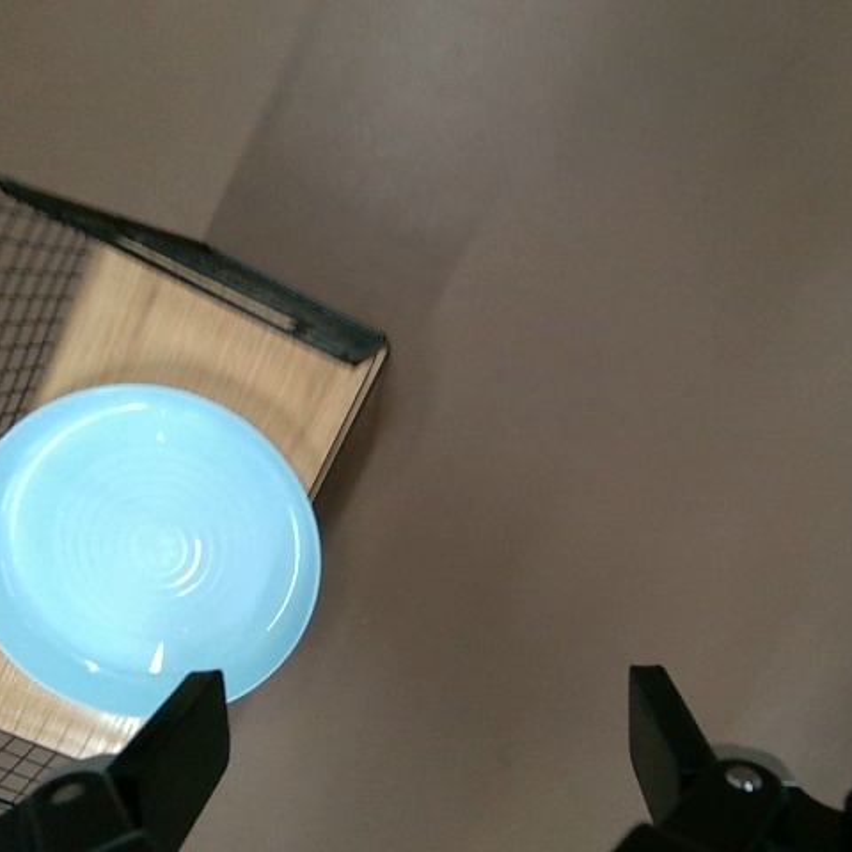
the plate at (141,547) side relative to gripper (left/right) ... left
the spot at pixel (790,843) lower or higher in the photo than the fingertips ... lower
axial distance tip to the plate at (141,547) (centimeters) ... 20.2
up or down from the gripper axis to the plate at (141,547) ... down
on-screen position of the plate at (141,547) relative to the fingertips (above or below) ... above
